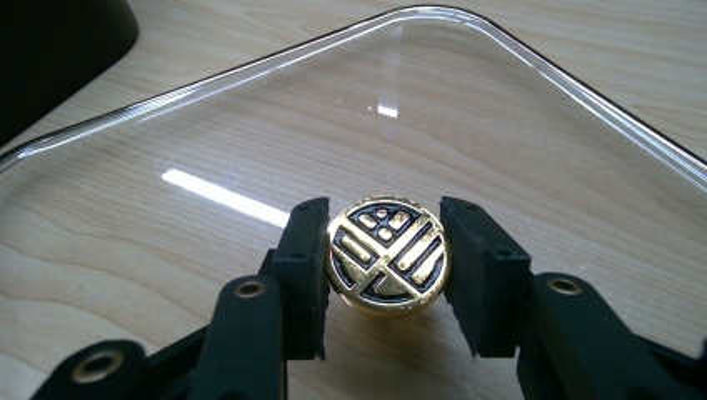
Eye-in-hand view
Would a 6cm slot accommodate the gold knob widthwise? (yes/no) yes
